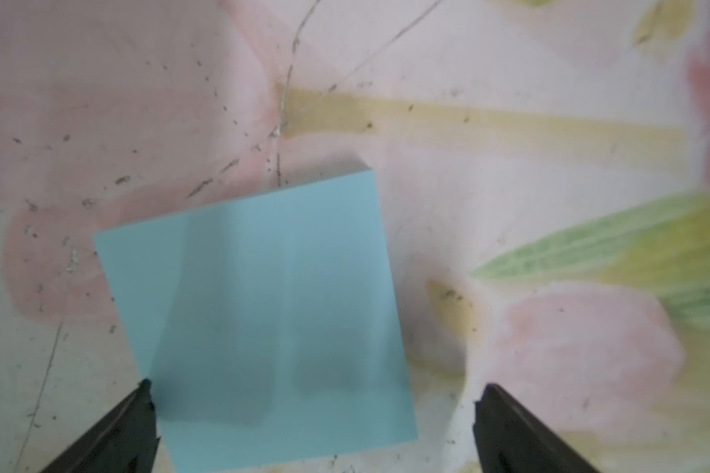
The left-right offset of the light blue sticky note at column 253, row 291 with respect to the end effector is 0.018 metres to the left.
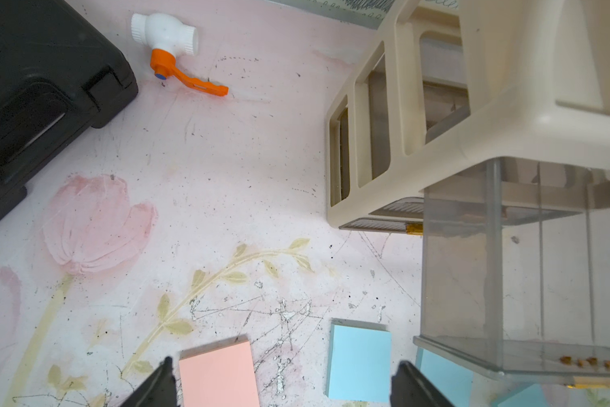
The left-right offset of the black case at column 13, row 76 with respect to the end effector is 0.251 metres to the left.
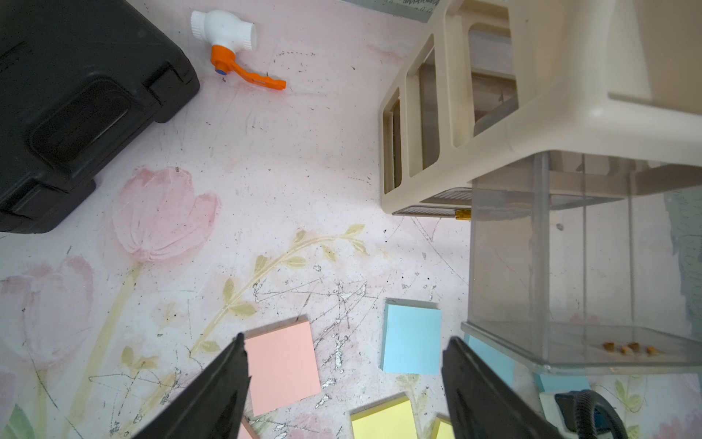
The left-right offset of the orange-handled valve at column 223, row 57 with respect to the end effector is 0.153 metres to the left.
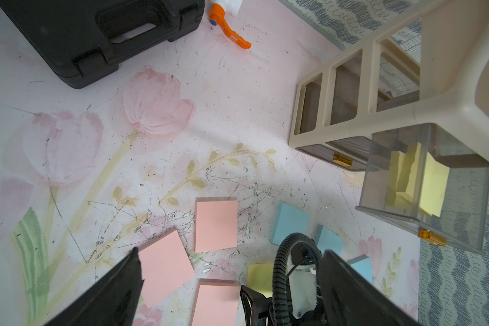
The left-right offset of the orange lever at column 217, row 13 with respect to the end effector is 0.025 metres to the left.
